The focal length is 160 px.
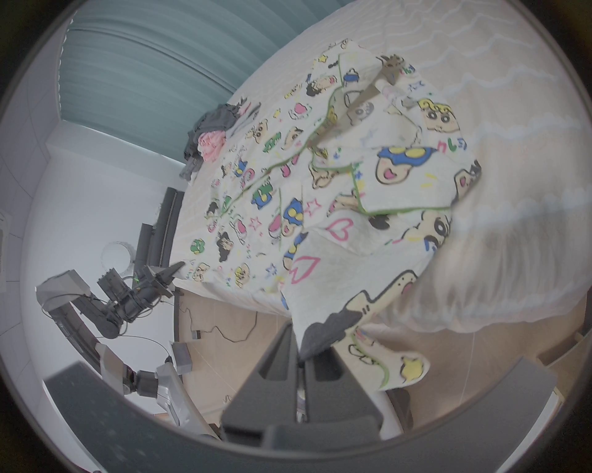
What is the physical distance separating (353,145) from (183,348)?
8.189 ft

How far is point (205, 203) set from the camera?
0.532 meters

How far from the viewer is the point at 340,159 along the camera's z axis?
0.546 ft

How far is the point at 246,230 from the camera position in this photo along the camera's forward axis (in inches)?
10.77

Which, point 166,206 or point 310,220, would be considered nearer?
point 310,220

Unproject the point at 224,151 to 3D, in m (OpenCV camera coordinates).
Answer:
(-0.277, -0.332, 0.547)

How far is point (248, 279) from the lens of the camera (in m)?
0.257

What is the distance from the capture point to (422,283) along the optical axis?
0.103m

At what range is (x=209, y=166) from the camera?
2.150ft

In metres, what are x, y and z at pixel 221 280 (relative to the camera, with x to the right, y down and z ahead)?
(-0.163, 0.097, 0.325)

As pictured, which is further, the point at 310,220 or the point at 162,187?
the point at 162,187

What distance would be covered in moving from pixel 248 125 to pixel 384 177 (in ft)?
1.643

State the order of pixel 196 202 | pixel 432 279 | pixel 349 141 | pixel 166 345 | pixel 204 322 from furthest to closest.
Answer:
pixel 166 345
pixel 204 322
pixel 196 202
pixel 349 141
pixel 432 279

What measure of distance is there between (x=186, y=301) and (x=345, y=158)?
2439 mm

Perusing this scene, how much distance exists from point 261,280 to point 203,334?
5.289 ft

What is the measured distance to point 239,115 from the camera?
541 millimetres

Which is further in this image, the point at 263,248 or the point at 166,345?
the point at 166,345

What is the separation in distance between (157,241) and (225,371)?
1.918m

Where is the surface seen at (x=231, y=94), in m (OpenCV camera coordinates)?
(-0.650, -1.442, 1.215)

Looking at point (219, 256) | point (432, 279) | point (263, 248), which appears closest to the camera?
point (432, 279)

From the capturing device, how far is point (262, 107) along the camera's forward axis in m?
0.411

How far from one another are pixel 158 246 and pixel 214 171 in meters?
2.079

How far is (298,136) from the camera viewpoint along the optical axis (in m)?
0.225
